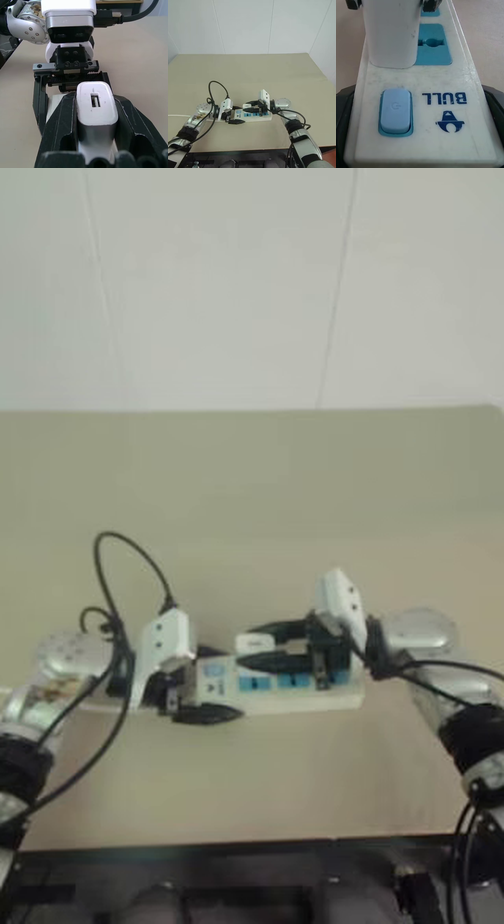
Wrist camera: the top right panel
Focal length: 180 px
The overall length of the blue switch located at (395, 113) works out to 0.7in.
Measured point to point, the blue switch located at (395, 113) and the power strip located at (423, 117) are 0.5in apart.
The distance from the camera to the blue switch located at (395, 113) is 2.7in.
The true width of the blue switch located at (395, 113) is 0.5in.
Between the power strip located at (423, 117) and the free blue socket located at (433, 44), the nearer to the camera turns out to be the power strip.
